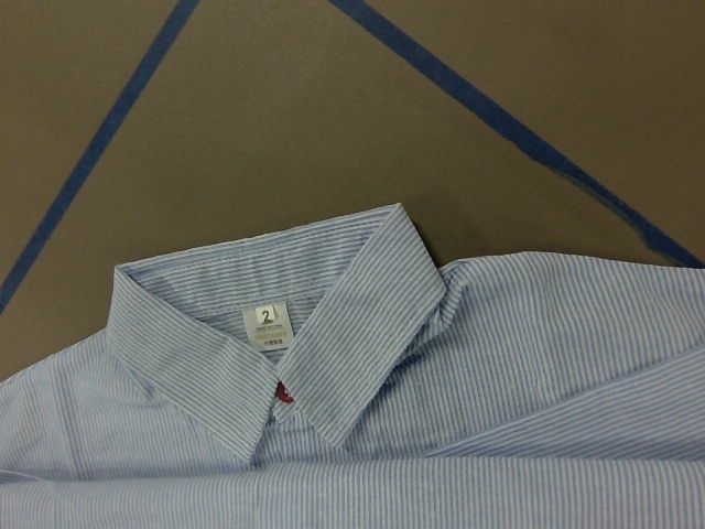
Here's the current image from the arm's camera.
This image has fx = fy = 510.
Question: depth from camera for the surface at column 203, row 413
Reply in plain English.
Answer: It's roughly 27.9 cm from the lens.

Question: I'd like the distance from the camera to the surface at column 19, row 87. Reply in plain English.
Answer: It's about 29.8 cm away.

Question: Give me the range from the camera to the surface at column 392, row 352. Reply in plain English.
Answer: It's about 26.0 cm away.

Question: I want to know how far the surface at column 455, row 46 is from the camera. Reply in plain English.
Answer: The depth is 24.4 cm.

